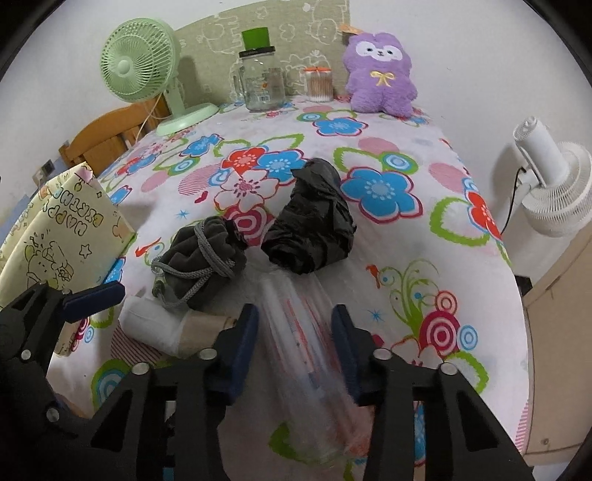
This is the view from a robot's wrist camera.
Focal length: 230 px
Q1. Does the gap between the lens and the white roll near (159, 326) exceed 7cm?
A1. yep

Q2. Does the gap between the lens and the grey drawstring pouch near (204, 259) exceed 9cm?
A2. yep

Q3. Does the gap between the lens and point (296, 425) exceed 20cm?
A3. nope

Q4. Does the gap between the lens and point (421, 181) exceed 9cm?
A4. yep

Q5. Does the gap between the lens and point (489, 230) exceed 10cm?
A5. yep

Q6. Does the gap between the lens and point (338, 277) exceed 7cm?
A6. yep

